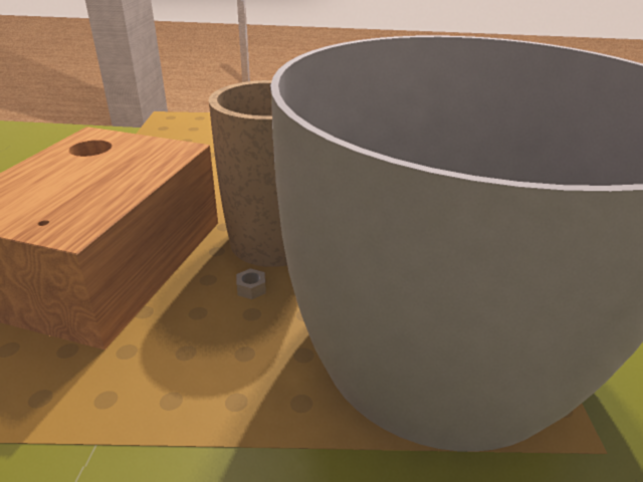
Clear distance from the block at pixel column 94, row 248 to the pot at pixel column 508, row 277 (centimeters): 8
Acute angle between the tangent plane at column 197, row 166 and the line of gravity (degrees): 0
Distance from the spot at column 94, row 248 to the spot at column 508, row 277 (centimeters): 18
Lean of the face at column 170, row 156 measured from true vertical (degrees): 90
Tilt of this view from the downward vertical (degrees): 56
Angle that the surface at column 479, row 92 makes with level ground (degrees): 88
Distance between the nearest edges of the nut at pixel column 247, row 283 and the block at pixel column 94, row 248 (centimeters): 4
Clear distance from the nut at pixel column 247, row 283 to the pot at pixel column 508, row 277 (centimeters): 4
